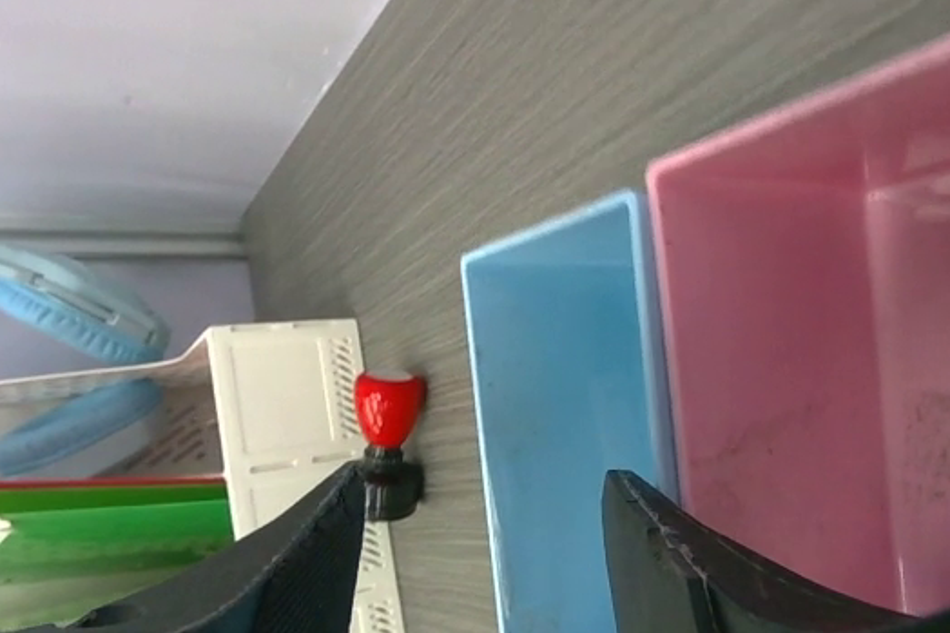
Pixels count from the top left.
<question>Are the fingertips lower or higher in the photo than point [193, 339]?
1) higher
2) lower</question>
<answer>2</answer>
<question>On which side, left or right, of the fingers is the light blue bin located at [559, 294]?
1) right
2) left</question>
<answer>1</answer>
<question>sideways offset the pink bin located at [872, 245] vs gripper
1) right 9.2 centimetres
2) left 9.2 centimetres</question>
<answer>1</answer>
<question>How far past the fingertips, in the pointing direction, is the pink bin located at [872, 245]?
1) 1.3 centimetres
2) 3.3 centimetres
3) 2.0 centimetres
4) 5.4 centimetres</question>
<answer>4</answer>
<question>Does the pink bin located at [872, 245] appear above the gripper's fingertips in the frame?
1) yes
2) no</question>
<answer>1</answer>
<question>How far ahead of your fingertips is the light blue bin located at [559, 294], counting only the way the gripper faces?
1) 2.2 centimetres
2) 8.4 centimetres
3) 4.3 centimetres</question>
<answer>2</answer>
